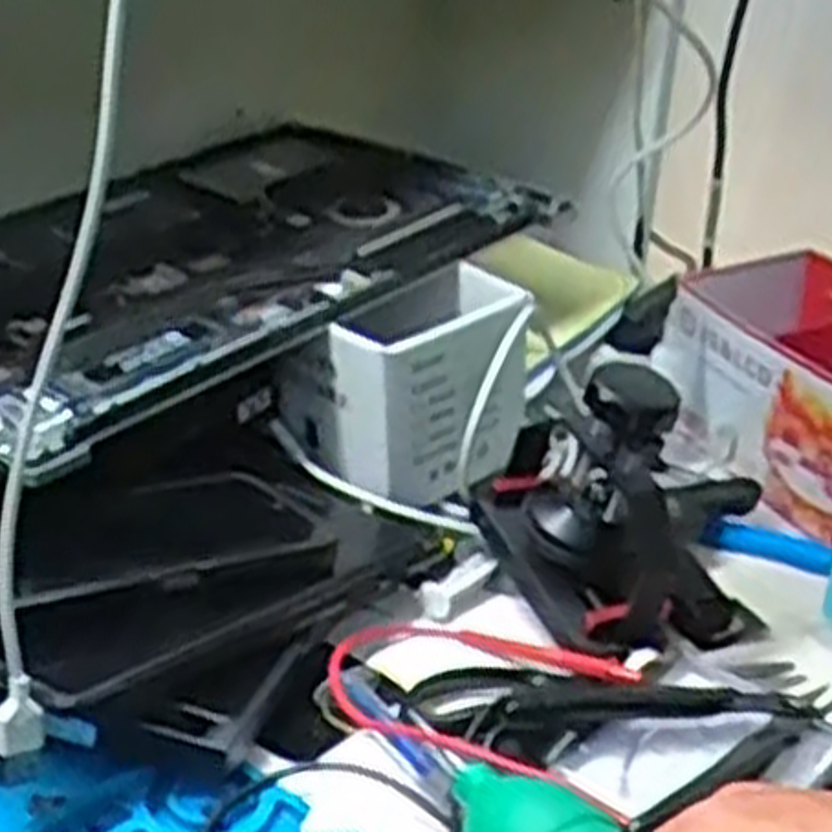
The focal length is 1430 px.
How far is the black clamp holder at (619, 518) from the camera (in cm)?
62.2
